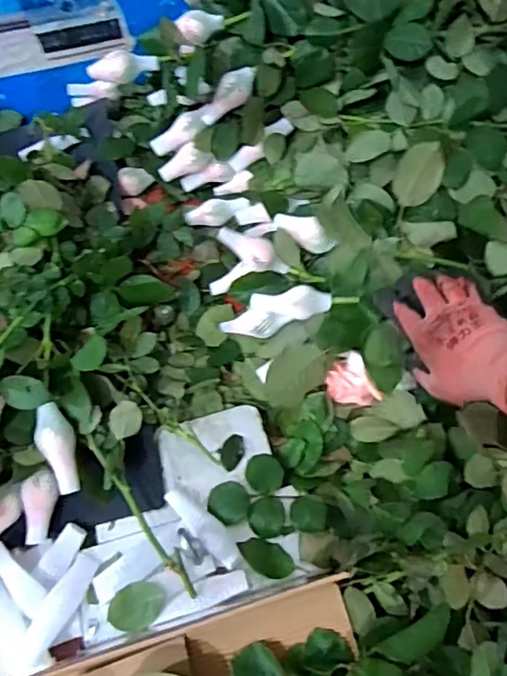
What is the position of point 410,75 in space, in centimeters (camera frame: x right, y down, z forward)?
(17.1, -28.6, 57.7)

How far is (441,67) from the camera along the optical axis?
543 millimetres

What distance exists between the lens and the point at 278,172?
65.1cm

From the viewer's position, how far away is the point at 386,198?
1.848 feet

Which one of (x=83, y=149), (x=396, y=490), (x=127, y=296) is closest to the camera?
(x=396, y=490)

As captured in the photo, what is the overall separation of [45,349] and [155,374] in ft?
0.362

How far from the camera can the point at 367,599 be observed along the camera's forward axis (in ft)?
1.263

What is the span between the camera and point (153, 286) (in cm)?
60.6

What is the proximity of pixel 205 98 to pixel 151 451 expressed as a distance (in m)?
0.427

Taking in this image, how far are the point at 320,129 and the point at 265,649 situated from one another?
49.7cm

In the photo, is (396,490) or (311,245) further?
(311,245)

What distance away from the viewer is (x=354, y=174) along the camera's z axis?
2.004 ft

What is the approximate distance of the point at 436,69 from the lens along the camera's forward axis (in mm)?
541

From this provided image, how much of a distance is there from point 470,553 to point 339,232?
0.997ft

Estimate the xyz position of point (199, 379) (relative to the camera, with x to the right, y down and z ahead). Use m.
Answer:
(-0.056, 0.042, 0.572)

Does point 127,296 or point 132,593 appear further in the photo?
point 127,296

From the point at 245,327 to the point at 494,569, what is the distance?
324mm

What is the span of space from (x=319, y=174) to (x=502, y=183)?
19.0 cm

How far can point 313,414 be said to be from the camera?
546 mm

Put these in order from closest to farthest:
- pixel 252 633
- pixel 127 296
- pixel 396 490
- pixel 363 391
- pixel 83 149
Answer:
pixel 252 633, pixel 396 490, pixel 363 391, pixel 127 296, pixel 83 149

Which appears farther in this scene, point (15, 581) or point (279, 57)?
point (279, 57)

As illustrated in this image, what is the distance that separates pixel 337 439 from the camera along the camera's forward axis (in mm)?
540

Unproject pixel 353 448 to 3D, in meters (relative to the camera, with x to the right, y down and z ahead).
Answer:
(0.098, 0.107, 0.536)
